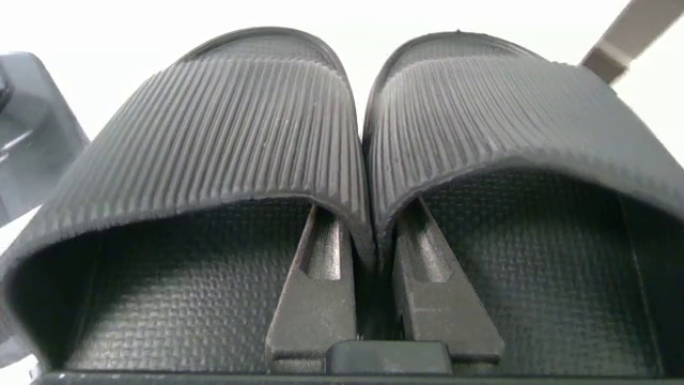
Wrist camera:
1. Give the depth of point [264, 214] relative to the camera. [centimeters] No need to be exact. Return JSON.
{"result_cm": 10}
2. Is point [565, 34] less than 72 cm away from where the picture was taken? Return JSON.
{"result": true}
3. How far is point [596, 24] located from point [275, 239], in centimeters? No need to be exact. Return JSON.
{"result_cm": 34}
